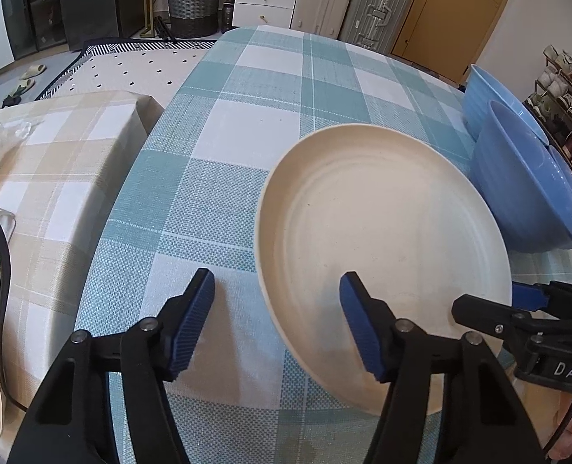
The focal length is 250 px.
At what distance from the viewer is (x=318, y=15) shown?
1.062 meters

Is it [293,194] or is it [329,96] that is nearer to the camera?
[293,194]

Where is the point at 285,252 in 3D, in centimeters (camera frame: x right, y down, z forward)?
(0.0, 1.1, 13.7)

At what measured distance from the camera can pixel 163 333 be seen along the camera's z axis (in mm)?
70

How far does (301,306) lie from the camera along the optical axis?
127 millimetres

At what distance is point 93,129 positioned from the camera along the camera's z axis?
26.1 centimetres

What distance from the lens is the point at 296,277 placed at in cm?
13.4

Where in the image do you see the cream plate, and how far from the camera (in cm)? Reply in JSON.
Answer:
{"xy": [382, 255], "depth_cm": 15.5}

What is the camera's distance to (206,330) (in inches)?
4.64

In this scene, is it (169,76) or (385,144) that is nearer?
(385,144)

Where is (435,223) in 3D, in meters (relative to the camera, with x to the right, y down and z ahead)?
(0.118, -0.004, 0.174)

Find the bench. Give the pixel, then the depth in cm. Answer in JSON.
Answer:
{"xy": [242, 124], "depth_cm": 18.8}

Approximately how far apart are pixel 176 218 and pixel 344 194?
0.110 meters

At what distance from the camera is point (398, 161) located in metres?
0.187

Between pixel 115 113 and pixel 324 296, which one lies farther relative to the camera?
pixel 115 113

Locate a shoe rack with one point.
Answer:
(564, 117)

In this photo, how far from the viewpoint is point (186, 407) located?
0.096 metres

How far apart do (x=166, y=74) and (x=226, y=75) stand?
1051mm

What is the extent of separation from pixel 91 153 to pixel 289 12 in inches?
57.74
